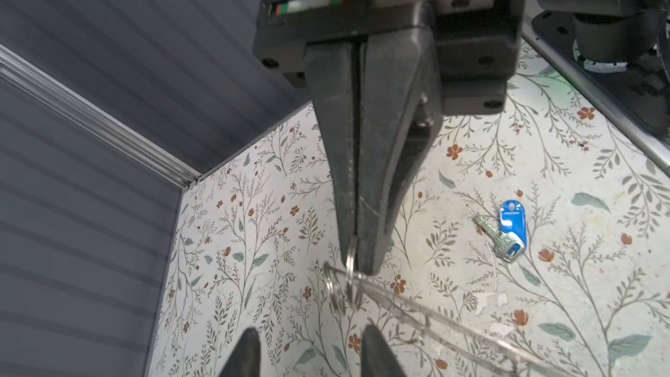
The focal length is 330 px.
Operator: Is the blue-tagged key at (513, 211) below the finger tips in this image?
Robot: No.
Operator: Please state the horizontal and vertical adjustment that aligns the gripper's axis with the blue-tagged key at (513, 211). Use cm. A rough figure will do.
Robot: It's 20 centimeters to the right and 10 centimeters down in the gripper's frame.
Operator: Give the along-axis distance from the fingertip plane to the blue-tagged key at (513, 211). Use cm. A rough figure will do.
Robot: Roughly 20 centimeters ahead of the tips.
